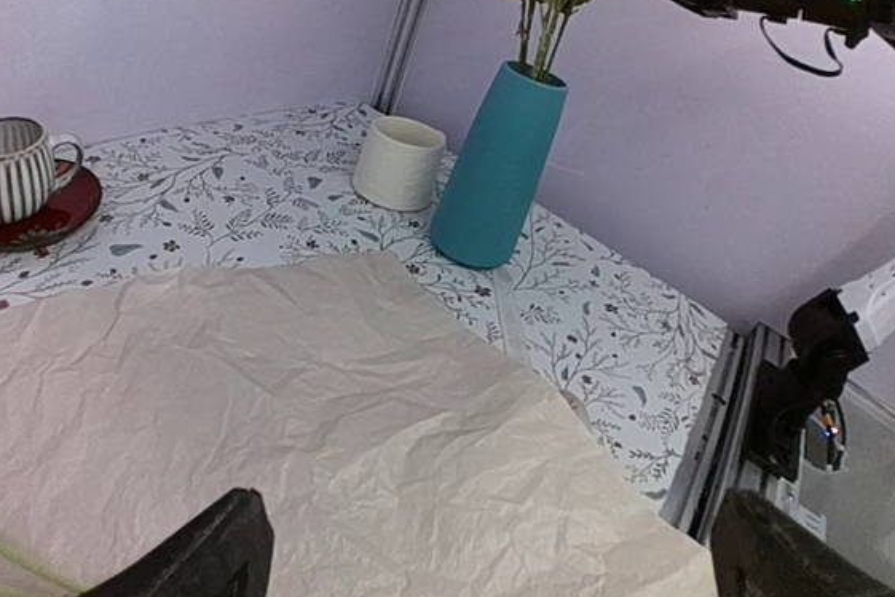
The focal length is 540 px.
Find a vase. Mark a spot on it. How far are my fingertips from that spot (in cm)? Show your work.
Where the fingertips would meet: pixel (491, 525), depth: about 9.4 cm
Vase: pixel (485, 205), depth: about 55.0 cm
Ahead = object depth - fingertip depth = 55.0 - 9.4 = 45.6 cm
Right of the fingertips: about -0.5 cm
Down from the fingertips: about -9.7 cm
Distance = sqrt(ahead^2 + right^2 + down^2) = sqrt(45.6^2 + (-0.5)^2 + (-9.7)^2) = 46.6 cm
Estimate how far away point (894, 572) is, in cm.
37.6
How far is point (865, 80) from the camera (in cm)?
56.0
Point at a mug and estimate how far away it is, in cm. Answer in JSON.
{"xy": [21, 176], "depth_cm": 33.8}
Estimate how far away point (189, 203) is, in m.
0.505
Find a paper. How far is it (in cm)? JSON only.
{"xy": [433, 481], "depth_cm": 33.7}
